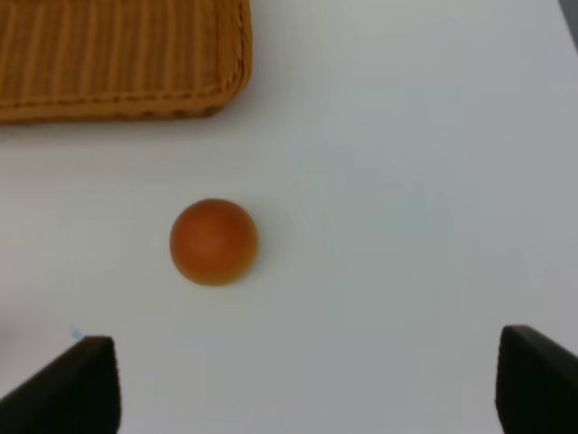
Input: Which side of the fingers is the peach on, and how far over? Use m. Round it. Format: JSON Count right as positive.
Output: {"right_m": -0.05}
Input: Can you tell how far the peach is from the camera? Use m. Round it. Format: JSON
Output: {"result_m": 0.38}
